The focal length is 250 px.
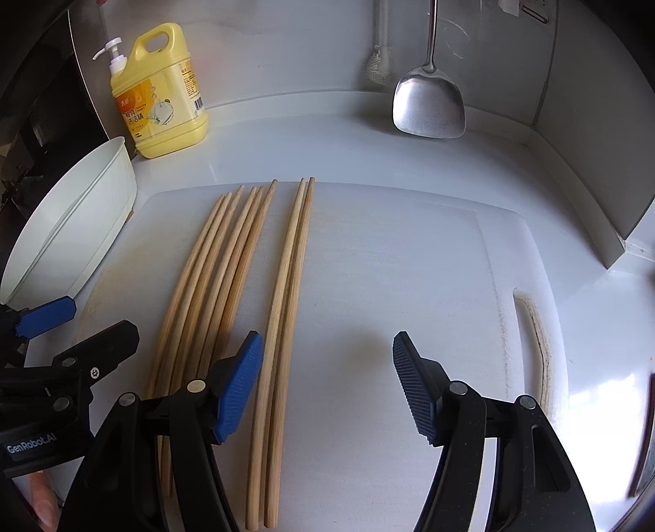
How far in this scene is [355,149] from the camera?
0.832ft

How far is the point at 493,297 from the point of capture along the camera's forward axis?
0.14 m

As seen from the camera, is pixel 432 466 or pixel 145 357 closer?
pixel 432 466

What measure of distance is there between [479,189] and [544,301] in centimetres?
13.4

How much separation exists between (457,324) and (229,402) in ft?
0.41

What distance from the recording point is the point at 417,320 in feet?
0.44

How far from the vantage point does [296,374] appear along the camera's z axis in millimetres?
122

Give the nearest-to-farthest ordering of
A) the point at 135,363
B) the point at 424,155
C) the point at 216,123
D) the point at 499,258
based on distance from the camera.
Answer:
the point at 135,363, the point at 499,258, the point at 424,155, the point at 216,123

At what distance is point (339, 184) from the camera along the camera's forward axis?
203 mm

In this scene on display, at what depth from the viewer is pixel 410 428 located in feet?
0.34

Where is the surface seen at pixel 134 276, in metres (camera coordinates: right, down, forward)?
(-0.163, -0.003, 0.165)

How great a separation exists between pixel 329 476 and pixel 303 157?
275mm

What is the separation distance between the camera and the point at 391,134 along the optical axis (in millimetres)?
277

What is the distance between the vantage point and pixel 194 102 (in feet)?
0.85

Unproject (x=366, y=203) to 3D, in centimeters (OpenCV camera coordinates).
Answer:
(2.8, -5.9, 18.8)

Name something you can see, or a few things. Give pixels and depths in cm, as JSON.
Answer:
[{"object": "cutting board", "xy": [409, 266], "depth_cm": 15.4}]

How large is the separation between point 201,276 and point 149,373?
7.4 centimetres

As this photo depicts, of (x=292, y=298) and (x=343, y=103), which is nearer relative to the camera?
(x=292, y=298)
